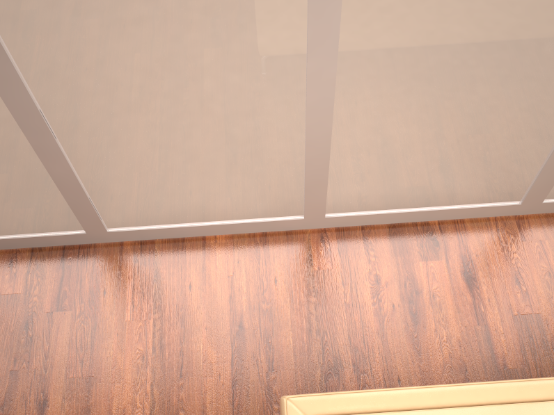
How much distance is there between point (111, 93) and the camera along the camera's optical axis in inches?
82.8

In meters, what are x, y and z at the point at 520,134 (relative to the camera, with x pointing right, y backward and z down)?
(0.95, -2.44, -0.28)

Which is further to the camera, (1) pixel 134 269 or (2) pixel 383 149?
(1) pixel 134 269

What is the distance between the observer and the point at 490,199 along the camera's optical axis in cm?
284

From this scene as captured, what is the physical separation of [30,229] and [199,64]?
1.31 m

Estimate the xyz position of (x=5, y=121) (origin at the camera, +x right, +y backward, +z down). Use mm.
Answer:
(-953, -2193, -299)

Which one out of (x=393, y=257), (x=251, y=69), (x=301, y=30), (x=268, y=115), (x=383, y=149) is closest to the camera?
(x=301, y=30)

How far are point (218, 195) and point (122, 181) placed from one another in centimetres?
41

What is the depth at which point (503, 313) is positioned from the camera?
273 cm

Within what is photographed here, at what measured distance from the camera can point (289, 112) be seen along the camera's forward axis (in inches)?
88.2

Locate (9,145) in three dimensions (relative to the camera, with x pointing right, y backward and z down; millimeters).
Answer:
(-992, -2305, -228)

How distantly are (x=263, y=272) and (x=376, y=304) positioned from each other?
21.5 inches

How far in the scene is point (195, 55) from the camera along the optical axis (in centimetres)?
198

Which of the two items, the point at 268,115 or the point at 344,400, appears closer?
the point at 344,400

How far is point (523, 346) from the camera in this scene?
2.65m

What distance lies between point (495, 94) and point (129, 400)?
1.90 m

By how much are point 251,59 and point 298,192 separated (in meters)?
0.81

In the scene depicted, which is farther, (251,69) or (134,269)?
(134,269)

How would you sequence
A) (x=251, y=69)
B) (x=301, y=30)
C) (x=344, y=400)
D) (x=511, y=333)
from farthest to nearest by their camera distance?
(x=511, y=333) → (x=251, y=69) → (x=301, y=30) → (x=344, y=400)

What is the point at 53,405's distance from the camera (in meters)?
2.57

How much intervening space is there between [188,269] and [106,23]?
133 centimetres

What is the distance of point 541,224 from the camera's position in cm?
297

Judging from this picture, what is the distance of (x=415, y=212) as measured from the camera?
9.47 ft
